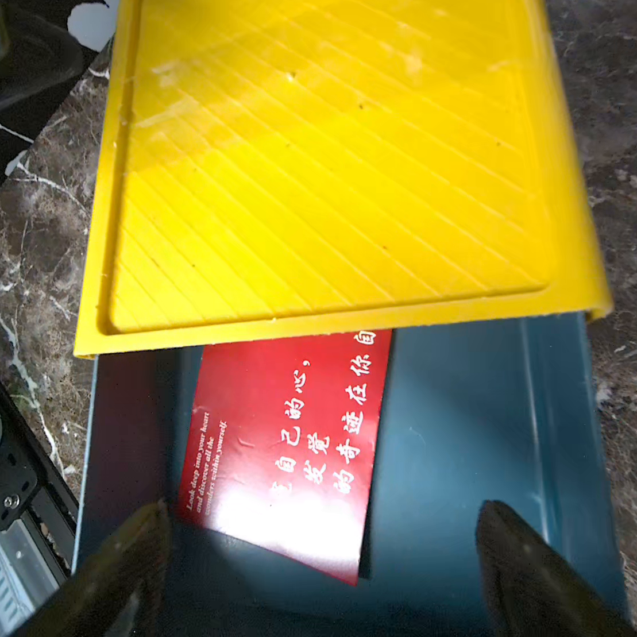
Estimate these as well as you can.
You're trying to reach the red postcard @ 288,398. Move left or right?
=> left
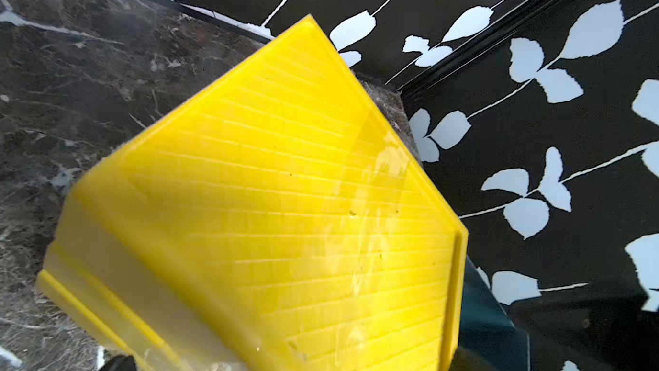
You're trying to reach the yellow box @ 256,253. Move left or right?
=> left
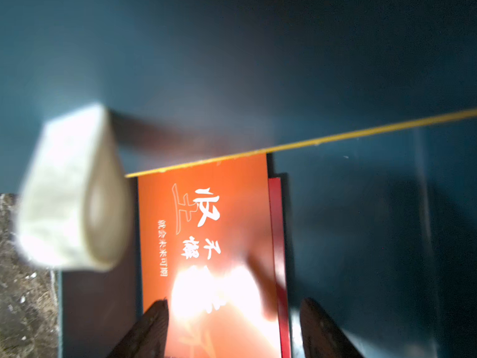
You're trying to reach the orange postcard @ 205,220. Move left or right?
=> left
